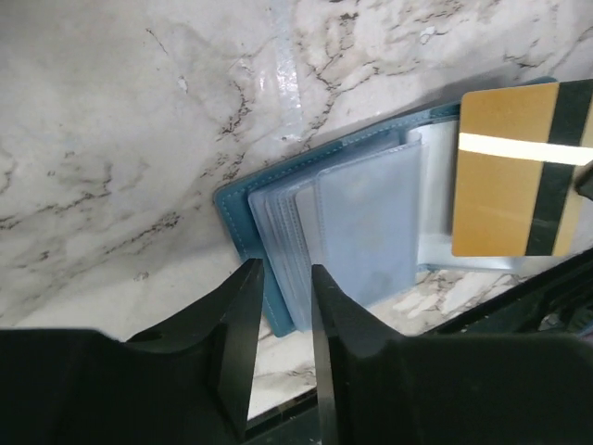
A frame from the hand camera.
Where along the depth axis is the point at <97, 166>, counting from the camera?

about 12.2 cm

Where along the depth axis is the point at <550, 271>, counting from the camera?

about 32.4 cm

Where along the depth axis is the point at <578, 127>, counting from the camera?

about 14.7 cm

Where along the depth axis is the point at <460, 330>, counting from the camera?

about 31.6 cm

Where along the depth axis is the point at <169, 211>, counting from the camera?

about 14.2 cm

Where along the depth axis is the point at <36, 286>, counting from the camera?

about 13.6 cm

